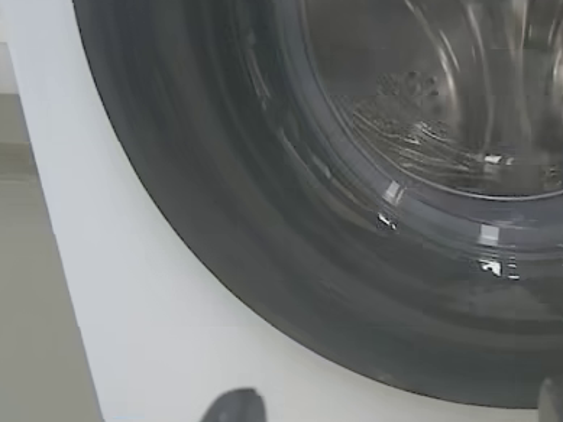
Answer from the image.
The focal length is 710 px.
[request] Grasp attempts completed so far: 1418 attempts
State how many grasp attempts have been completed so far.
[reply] So far, 1418 grasp attempts have been completed.
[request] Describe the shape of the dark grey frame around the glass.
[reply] The dark grey frame is circular.
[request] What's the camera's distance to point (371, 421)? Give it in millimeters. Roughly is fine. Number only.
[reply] 526
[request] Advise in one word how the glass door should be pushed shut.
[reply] Gently
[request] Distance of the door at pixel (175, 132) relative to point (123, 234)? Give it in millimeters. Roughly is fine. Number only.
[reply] 98
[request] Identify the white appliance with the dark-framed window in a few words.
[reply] A front-loading washing machine
